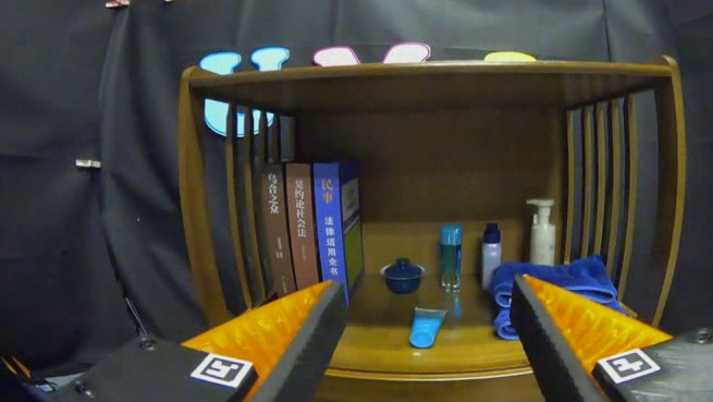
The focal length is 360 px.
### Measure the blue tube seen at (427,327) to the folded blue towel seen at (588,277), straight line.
roughly 23.9 centimetres

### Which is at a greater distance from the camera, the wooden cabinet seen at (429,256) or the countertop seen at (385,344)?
the wooden cabinet

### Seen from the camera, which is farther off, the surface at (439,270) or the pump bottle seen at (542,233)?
the surface at (439,270)

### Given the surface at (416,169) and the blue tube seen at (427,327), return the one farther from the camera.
the surface at (416,169)

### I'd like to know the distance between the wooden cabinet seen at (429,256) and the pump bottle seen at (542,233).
roughly 22.8 centimetres

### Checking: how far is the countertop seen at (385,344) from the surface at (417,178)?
roughly 36.3 centimetres

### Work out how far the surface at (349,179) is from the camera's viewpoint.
roughly 59.7 centimetres

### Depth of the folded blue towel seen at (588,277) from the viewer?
roughly 41.8 centimetres

